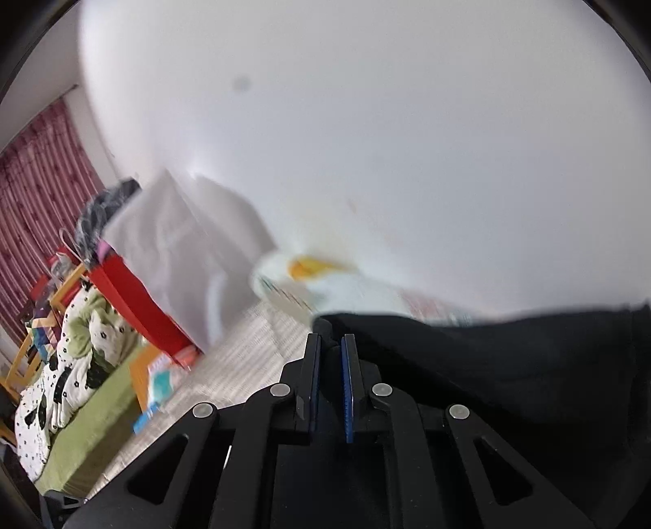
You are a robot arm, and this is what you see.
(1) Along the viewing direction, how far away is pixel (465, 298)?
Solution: 14 cm from the camera.
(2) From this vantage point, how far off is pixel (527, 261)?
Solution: Around 10 cm.
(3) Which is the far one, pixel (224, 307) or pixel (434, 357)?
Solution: Pixel (224, 307) is the farther one.
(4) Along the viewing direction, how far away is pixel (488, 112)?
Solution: Its depth is about 7 cm.
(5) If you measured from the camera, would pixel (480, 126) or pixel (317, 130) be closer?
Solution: Pixel (480, 126) is nearer.
